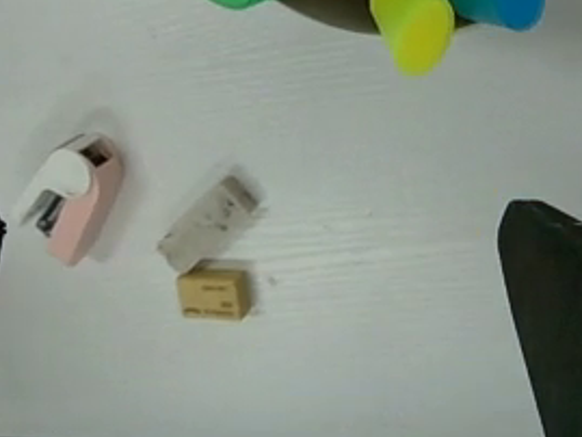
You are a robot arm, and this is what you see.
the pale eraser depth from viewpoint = 16.0 inches
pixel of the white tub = not in this picture
